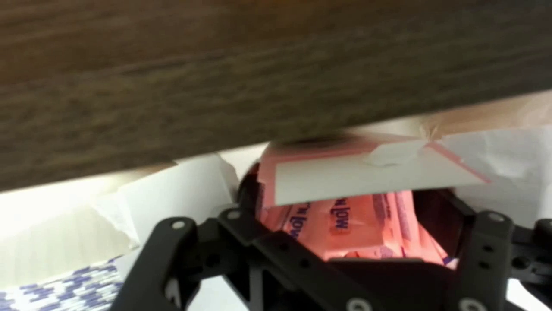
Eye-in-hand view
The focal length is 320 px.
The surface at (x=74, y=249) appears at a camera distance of twelve centimetres.
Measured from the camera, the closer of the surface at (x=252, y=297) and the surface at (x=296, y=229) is the surface at (x=252, y=297).
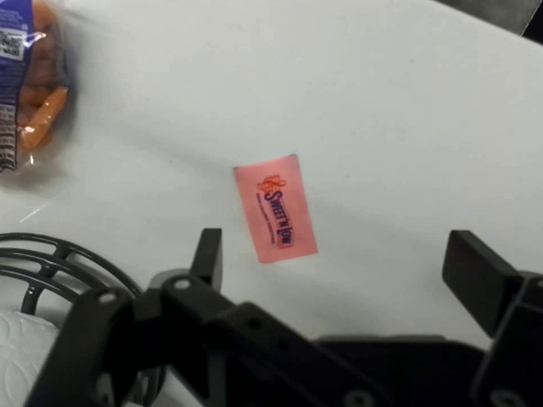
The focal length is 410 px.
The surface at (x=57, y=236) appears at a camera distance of twenty-six centimetres.
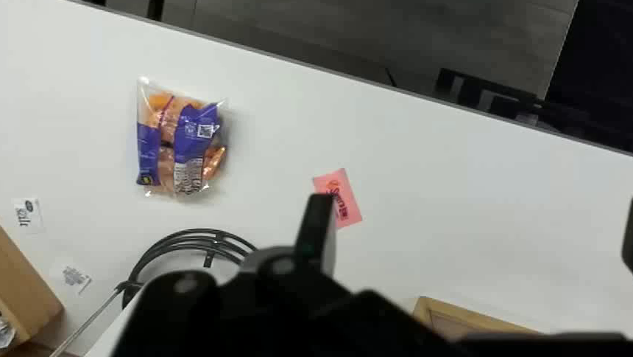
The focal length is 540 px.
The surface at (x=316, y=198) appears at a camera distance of sixteen centimetres.
